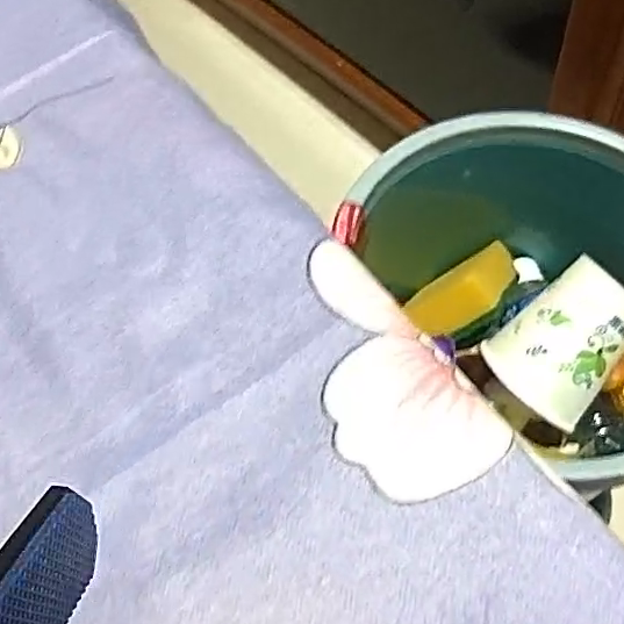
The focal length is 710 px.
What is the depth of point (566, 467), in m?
0.303
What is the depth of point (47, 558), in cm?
9.2
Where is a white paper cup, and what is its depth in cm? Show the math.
Location: (556, 357)
Edge pixels: (516, 398), (621, 285)
Span in pixels = sqrt((621 - 516)**2 + (398 - 285)**2) = 154 px
Physical span ~ 8.4 cm
Depth = focal length * physical span / span in pixels = 710 * 8.4 / 154 = 38.7 cm
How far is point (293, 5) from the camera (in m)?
0.980
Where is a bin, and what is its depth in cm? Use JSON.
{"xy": [561, 188], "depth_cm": 45.7}
